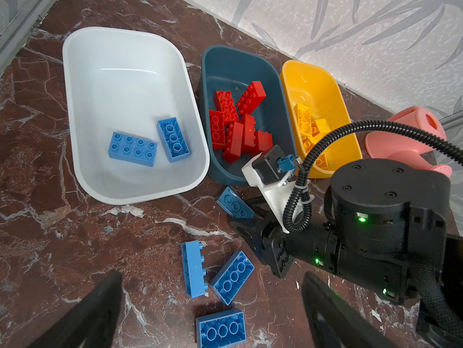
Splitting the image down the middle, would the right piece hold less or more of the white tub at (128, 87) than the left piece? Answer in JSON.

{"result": "less"}

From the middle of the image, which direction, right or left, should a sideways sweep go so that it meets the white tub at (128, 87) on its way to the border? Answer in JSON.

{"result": "left"}

